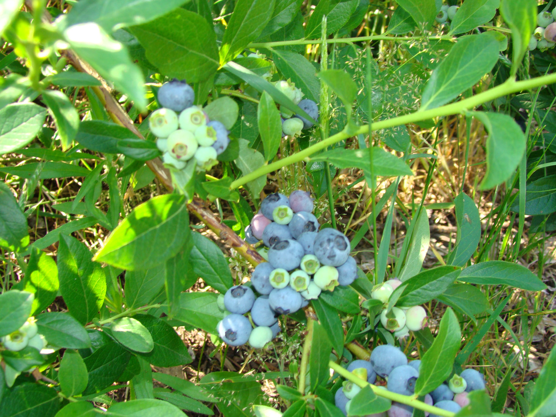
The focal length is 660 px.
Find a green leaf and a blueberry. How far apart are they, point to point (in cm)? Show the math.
Green leaf: at (364, 161), depth ≈ 29.3 cm
Blueberry: at (387, 359), depth ≈ 30.1 cm
Gap across the image ≈ 9.1 cm
Depth gap = 30.1 − 29.3 = 0.8 cm
Distance = √(gap across the image² + depth gap²) = √(9.1² + 0.8²) = 9.1 cm
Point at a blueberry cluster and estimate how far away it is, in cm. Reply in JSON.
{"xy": [285, 269], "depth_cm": 30.0}
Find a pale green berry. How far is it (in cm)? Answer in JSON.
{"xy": [182, 144], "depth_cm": 27.2}
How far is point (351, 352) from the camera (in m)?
0.348
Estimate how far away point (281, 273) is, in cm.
29.6
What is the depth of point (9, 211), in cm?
33.2
